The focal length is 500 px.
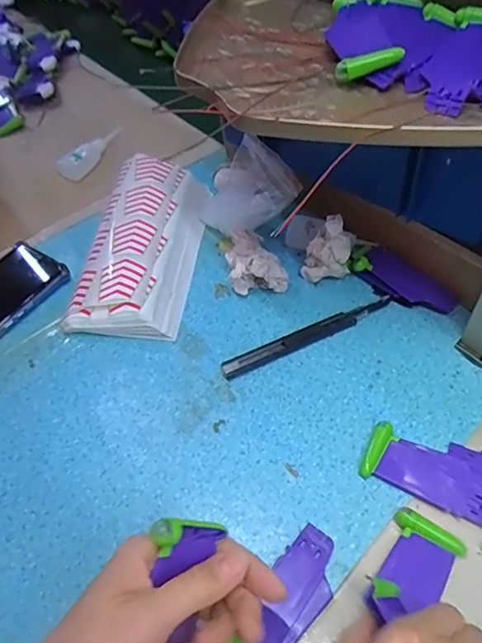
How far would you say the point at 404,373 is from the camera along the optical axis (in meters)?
0.400

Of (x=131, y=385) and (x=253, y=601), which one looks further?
(x=131, y=385)

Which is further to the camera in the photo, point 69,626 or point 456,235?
point 456,235

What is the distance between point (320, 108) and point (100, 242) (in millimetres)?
252

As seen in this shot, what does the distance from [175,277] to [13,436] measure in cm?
19.2

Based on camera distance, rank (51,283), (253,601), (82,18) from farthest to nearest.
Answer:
(82,18)
(51,283)
(253,601)

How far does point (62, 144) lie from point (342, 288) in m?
0.403

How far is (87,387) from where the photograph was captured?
0.416m

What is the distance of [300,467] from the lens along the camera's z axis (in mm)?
360

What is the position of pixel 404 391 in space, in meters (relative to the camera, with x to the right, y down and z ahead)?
(0.128, 0.055, 0.391)

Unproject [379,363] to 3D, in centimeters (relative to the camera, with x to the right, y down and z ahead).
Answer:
(11.3, 3.4, 40.8)

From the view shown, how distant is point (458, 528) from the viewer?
325 millimetres

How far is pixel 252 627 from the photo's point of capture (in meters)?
0.242

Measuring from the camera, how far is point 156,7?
870 mm

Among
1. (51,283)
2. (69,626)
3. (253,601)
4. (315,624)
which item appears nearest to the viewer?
(69,626)

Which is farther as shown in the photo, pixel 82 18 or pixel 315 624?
pixel 82 18

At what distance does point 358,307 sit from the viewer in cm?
44.2

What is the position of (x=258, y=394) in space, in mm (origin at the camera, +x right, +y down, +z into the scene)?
(14, 59, 400)

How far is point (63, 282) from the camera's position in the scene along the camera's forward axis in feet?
1.595

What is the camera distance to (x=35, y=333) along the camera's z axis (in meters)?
0.456

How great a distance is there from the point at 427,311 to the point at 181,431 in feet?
0.766

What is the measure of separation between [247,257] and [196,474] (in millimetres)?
192
